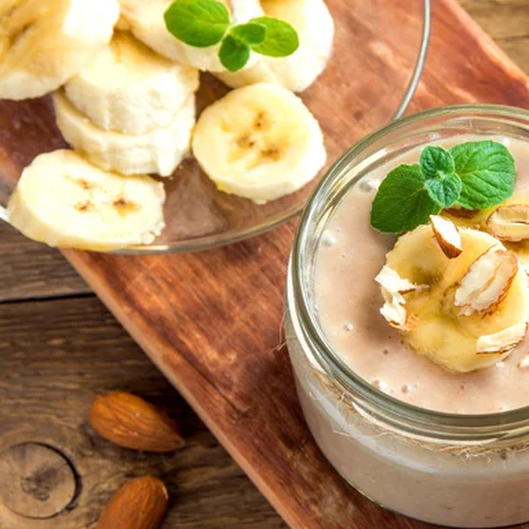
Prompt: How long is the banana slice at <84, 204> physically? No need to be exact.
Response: 4cm.

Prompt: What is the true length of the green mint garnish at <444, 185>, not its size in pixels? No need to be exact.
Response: 3cm.

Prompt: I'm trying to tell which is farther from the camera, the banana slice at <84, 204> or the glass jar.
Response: The banana slice.

